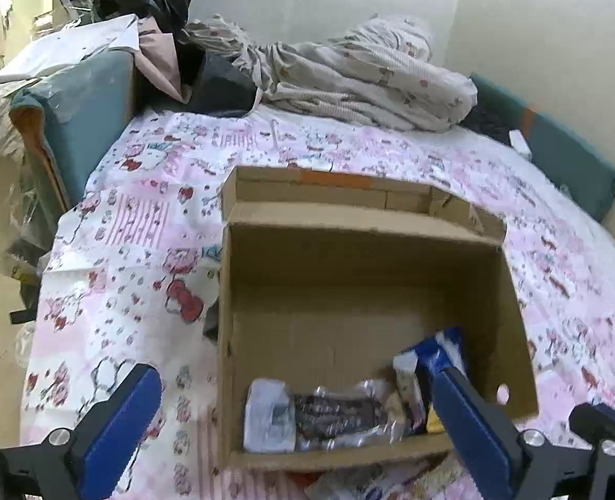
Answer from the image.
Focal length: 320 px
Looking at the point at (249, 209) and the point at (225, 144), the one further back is the point at (225, 144).
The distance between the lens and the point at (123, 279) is 0.353 metres.
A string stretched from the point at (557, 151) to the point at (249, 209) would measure 1.202 metres.
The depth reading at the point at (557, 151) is 0.900 metres.
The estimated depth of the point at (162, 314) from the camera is 0.330 metres.
